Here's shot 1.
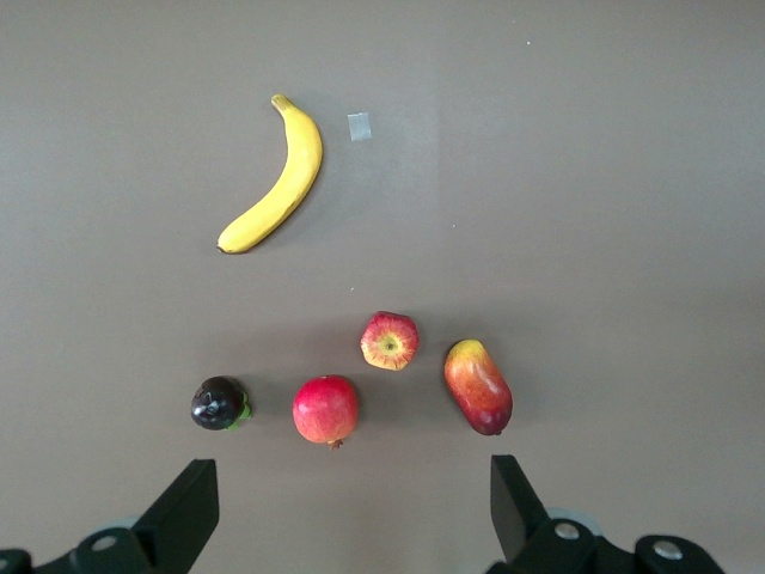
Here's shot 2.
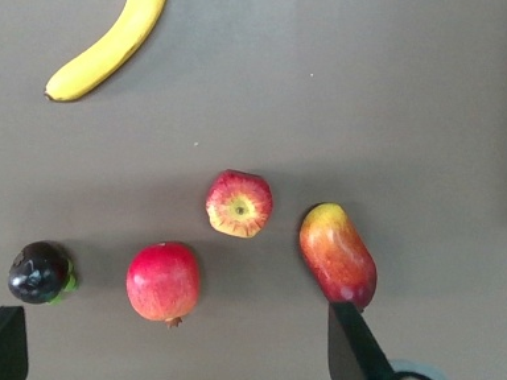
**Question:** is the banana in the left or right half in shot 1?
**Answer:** left

